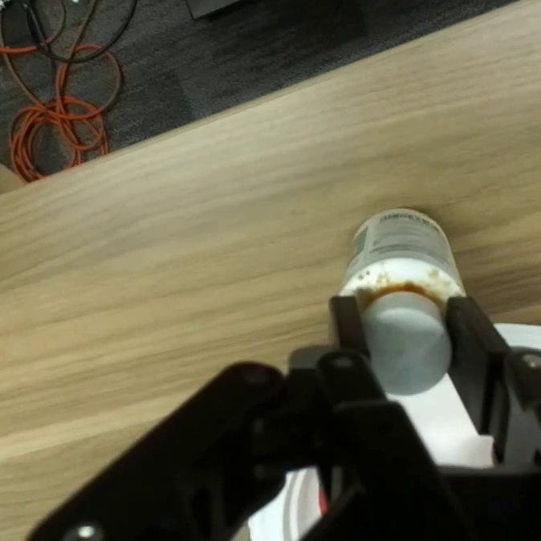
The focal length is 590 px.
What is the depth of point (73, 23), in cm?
128.7
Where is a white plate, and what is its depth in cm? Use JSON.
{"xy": [457, 447], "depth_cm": 28.2}
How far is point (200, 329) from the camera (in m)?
0.283
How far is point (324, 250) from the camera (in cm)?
26.4
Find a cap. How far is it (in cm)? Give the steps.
Position in the image: (404, 327)
Edge pixels: (397, 292), (419, 392)
Apparent size = √((419 - 397)² + (392 - 292)²) = 102 px
True size ≈ 2.8 cm
Distance = focal length · true size / apparent size = 590 · 2.8 / 102 = 16.2 cm
